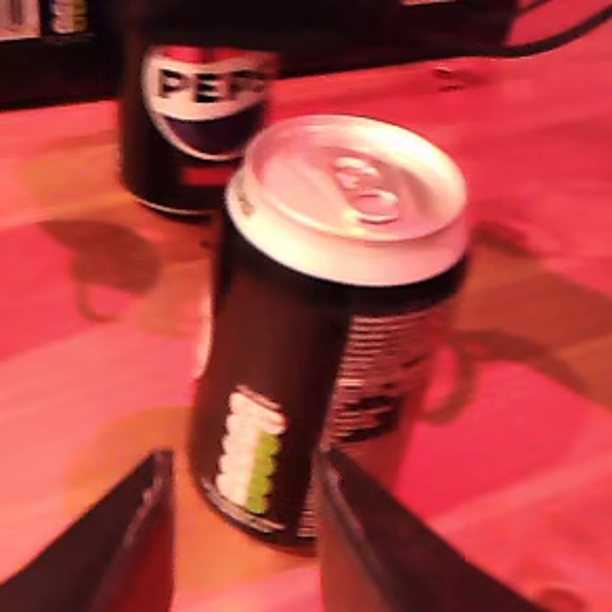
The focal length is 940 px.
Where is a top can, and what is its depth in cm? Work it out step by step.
Location: (348, 198)
Opposite edges: (227, 201), (466, 201)
Apparent size = 466 − 227 = 239 px
Physical size ≈ 5.7 cm
Distance from the camera = focal length × physical size / apparent size = 940 × 5.7 / 239 = 22.4 cm
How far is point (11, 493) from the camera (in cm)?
28.5
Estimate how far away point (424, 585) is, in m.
0.091
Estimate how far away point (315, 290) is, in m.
0.216
